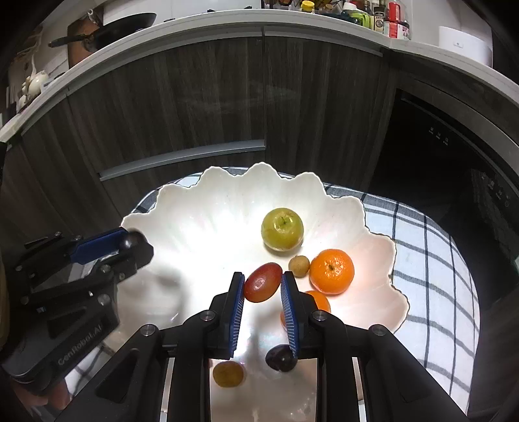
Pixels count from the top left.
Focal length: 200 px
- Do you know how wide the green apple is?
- around 46 mm
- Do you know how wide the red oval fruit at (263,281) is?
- around 19 mm
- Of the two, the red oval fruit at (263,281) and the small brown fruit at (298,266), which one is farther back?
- the small brown fruit
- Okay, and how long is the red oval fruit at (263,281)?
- around 29 mm
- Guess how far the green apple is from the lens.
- around 206 mm
